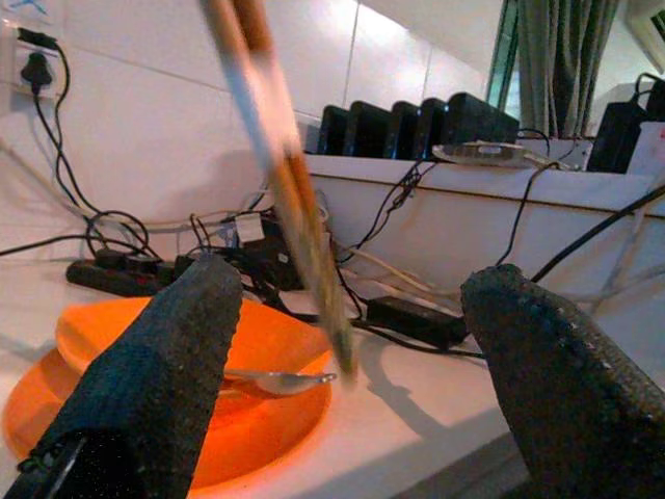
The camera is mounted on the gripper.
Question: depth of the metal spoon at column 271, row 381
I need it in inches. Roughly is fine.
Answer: 9 inches.

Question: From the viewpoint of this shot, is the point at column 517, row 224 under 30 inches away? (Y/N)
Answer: Y.

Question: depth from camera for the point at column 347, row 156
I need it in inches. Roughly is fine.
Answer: 31 inches.

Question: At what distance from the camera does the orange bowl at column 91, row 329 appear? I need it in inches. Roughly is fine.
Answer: 12 inches.

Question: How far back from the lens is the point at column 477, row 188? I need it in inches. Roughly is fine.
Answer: 20 inches.

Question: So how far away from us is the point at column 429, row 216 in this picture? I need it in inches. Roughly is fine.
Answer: 23 inches.

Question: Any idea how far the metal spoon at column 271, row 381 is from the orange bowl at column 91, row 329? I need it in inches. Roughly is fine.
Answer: 7 inches.

